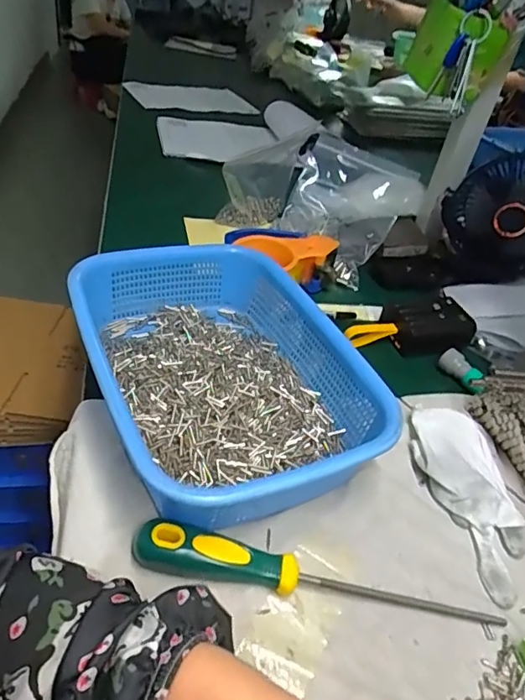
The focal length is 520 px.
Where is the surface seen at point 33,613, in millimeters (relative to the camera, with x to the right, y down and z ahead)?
(-110, 126, 247)

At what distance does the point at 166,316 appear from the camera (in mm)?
529

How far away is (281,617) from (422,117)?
1.20m

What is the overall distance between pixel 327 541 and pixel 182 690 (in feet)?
0.58

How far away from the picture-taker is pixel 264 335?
0.54 m

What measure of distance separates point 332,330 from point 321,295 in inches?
6.36

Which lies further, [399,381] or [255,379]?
[399,381]

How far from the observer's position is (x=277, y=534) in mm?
372

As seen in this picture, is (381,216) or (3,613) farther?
(381,216)

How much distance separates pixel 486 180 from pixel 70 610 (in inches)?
23.82

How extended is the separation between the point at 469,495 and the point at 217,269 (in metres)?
0.32

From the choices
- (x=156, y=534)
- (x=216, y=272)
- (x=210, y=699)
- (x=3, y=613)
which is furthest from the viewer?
(x=216, y=272)

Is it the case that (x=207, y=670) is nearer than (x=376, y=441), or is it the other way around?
(x=207, y=670)

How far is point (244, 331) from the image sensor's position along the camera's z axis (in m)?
0.53

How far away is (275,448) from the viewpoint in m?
0.41

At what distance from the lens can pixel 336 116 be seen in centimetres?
136.5

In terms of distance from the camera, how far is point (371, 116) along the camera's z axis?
1223 millimetres

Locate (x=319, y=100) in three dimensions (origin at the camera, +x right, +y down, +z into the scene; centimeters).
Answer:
(15.7, -68.0, 140.5)

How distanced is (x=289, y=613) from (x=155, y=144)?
98.7cm

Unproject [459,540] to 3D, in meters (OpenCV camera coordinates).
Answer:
(0.152, 0.147, 0.398)

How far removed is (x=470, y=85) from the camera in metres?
0.56

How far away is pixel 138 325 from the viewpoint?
519 mm

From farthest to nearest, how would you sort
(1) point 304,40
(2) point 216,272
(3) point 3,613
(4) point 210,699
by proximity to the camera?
(1) point 304,40 → (2) point 216,272 → (3) point 3,613 → (4) point 210,699
